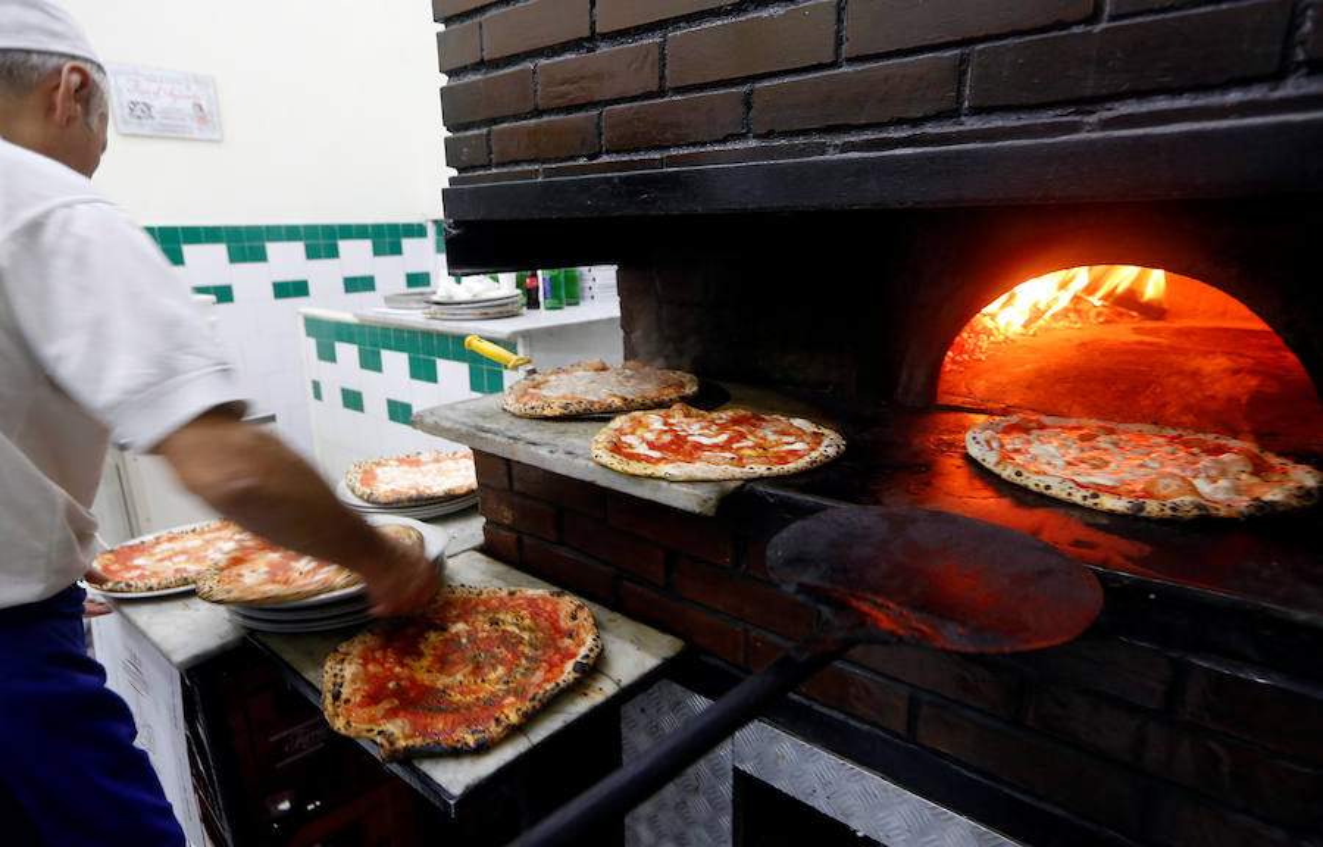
I'm wondering how far the margherita pizza seen at (457,668) is from pixel (801,178).
a. 0.64 m
b. 0.39 m
a.
From where this photo was taken, how far away is the baked pizza on counter seen at (282,571)?
a. 1.95 m
b. 1.09 m
b.
Let me know the depth of pixel (679,237).
a. 2.31 m
b. 1.18 m
c. 4.53 m
b.
